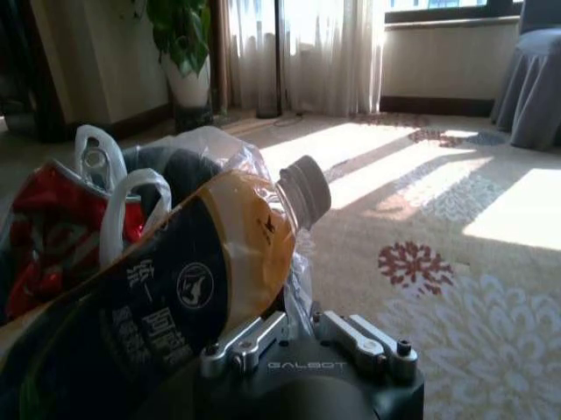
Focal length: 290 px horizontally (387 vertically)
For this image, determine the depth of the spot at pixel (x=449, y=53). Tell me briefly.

Depth: 197 centimeters.

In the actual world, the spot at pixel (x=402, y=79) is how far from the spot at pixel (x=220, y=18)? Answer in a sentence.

It's about 145 centimeters.

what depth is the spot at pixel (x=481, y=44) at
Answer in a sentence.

It's roughly 189 centimeters from the lens.

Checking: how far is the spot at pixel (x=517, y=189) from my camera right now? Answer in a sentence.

It's 116 centimeters away.

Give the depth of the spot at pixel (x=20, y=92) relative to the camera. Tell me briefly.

Maybe 203 centimeters.

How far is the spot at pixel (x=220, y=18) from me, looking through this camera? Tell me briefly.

225 centimeters.

